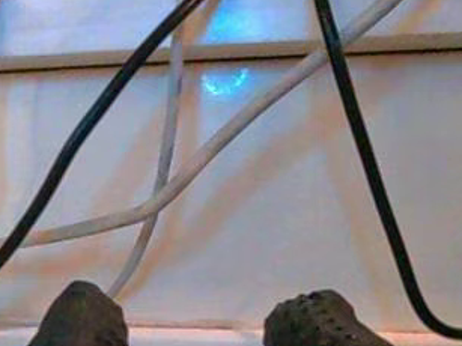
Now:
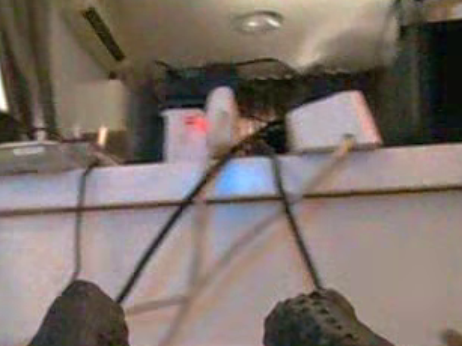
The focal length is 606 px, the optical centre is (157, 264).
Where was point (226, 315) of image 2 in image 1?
[216, 245]
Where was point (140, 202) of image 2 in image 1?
[77, 52]
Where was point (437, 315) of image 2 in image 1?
out of view
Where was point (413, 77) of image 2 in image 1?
out of view
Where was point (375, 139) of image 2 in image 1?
out of view
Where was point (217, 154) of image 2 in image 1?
out of view
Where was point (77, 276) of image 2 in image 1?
out of view
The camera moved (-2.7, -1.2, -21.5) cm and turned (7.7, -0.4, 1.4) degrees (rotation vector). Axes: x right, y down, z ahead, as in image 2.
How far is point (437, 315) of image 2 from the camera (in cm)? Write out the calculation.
Match in image 1: out of view, so can't triangulate
Estimated depth ≈ 53.6 cm
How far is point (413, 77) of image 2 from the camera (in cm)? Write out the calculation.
Match in image 1: out of view, so can't triangulate
Estimated depth ≈ 62.8 cm
